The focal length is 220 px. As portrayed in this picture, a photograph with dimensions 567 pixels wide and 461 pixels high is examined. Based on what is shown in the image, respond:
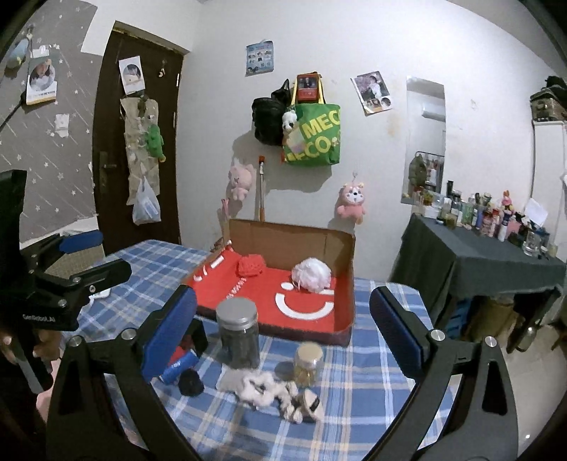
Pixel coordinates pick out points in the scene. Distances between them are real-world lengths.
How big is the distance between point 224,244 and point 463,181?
1.540m

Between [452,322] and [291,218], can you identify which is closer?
[452,322]

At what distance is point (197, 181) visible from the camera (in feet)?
5.458

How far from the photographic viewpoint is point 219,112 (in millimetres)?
1443

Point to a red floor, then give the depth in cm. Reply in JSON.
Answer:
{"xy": [269, 301], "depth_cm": 48.4}

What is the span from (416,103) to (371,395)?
5.014ft

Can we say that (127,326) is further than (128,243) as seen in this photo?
No

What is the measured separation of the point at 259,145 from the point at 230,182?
362 mm

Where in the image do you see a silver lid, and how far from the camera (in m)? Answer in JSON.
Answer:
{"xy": [237, 310], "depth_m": 0.278}

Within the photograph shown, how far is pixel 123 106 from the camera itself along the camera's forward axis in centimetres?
98.4

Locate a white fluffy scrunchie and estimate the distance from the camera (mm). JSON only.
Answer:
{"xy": [256, 386], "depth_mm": 255}

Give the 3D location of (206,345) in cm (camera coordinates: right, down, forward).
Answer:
(-13.6, 21.6, 33.8)

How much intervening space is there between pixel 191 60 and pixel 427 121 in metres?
1.888

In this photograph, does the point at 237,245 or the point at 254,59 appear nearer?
the point at 237,245

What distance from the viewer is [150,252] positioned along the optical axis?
2.225 ft

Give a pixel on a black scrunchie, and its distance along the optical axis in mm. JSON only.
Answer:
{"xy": [191, 382], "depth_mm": 240}

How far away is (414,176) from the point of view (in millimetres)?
1211

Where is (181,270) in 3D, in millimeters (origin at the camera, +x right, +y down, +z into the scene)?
(-294, 129, 591)

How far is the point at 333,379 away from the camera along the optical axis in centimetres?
28.3

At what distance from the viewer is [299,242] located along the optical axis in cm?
59.2

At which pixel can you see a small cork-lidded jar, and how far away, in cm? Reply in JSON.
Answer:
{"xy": [308, 363], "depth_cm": 25.0}

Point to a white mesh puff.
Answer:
[312,275]

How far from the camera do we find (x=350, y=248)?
0.554m
